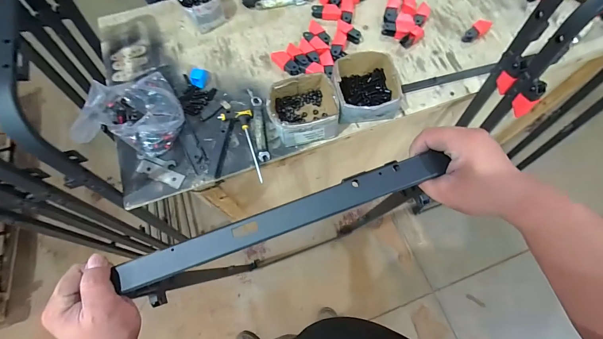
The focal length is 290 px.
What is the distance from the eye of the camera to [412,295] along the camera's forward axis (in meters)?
1.291

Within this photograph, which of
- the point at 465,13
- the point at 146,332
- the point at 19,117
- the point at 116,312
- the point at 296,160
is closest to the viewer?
the point at 116,312

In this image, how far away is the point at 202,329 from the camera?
125.8cm

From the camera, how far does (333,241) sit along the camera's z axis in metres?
1.342

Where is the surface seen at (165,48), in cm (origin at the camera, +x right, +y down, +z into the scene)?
(-39.8, -35.4, 86.2)

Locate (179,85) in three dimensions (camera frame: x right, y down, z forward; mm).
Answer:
(-335, -231, 807)

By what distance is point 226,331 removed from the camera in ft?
4.171

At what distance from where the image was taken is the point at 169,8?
0.916 meters

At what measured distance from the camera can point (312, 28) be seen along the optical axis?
0.850 metres

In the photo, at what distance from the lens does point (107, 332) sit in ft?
0.960

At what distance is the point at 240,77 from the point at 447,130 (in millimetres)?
628

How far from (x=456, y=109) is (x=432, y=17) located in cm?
30.0

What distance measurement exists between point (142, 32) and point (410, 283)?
1.401 meters

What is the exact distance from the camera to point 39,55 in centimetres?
83.3

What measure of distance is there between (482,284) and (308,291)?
0.769m

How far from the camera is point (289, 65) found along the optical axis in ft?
2.632

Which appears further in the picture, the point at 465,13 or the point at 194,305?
the point at 194,305

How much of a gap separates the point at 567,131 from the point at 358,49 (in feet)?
3.170

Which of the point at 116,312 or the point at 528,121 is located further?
the point at 528,121

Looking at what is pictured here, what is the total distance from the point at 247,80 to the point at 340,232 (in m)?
0.849

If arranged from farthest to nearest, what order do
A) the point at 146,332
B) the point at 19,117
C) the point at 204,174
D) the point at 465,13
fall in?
1. the point at 146,332
2. the point at 465,13
3. the point at 204,174
4. the point at 19,117

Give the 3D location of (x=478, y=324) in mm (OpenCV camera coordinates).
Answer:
(756, 664, 1262)

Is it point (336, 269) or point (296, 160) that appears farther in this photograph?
point (336, 269)
